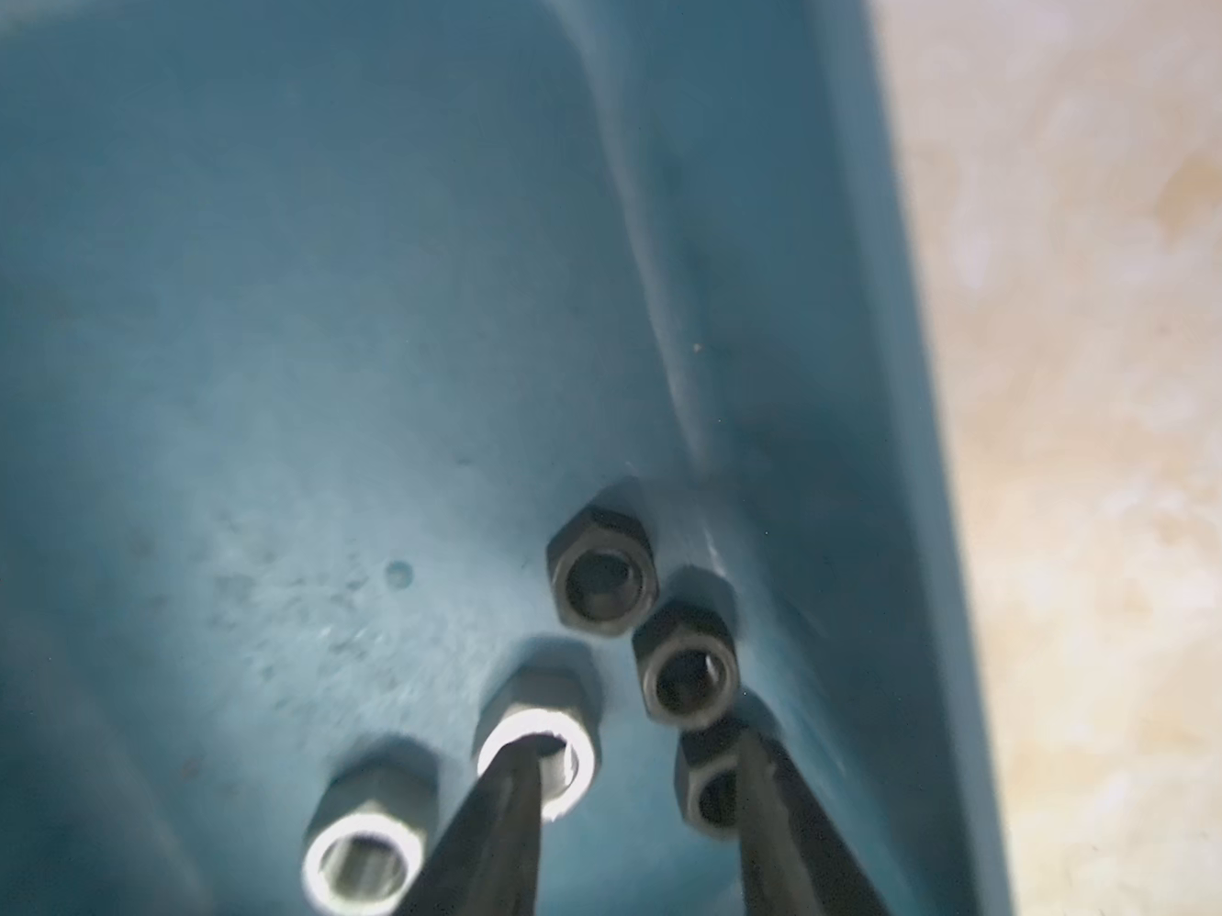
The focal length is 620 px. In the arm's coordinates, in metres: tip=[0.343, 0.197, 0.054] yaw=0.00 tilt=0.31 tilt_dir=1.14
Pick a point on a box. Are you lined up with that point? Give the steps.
Box: at (250, 292)
Where the gripper would land: (626, 640)
Gap right in the image ≈ -0.068 m
Gap up in the image ≈ 0.065 m
Image right, in the arm's axes = (cos(yaw), sin(yaw)) = (cos(0.00), sin(0.00)) = (1.000, 0.000)
Image up, in the arm's axes = (-sin(yaw), cos(yaw)) = (0.000, 1.000)
Move = gap right × image right + gap up × image up = -0.068 × (1.000, 0.000) + 0.065 × (0.000, 1.000) = (-0.068, 0.065) m
Goal = tip + move = (0.343, 0.197) + (-0.068, 0.065) = (0.275, 0.262) m
Length of the move = √((-0.068)² + 0.065²) = 0.094 m
Lined up (within 0.02 m)? 0.094 ≥ 0.02, so no
